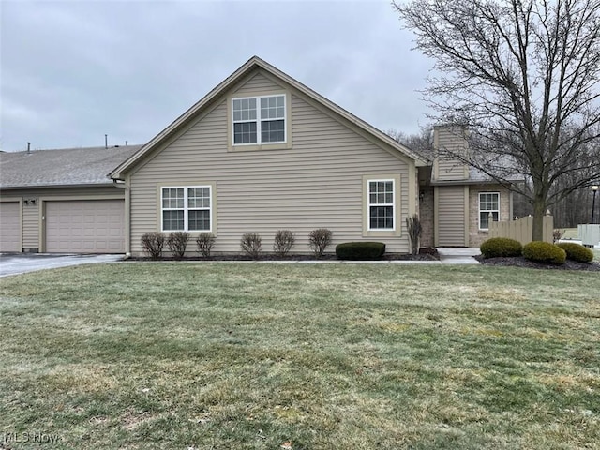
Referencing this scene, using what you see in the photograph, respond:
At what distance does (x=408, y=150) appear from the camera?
11984 mm

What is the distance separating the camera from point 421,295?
22.0ft

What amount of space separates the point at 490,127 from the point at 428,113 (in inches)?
75.9

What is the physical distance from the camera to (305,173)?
1303cm

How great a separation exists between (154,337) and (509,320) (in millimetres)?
4375

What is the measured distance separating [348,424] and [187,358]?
1.87m

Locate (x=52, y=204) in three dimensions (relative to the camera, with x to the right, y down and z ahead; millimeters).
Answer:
(-10185, -831, 16812)

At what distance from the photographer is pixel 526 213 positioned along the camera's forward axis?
37656 mm

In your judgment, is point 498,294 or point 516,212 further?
point 516,212

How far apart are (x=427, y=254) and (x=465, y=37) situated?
6.64m

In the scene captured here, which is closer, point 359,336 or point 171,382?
point 171,382

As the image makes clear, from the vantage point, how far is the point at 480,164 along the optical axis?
1525cm

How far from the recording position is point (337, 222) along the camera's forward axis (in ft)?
42.2

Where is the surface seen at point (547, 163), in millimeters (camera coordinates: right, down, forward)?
(7159, -1773, 11773)

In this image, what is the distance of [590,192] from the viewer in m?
40.3

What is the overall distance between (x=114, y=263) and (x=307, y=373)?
9.90m

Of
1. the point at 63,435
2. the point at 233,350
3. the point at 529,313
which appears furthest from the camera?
the point at 529,313

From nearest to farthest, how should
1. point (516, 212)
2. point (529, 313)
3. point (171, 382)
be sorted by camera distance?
point (171, 382), point (529, 313), point (516, 212)

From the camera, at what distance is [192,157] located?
13805mm

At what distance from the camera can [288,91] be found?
13.0 metres

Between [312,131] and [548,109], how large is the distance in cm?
705

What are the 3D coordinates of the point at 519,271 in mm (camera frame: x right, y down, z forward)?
(5147, 1086, 9547)

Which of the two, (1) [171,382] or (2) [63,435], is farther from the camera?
(1) [171,382]
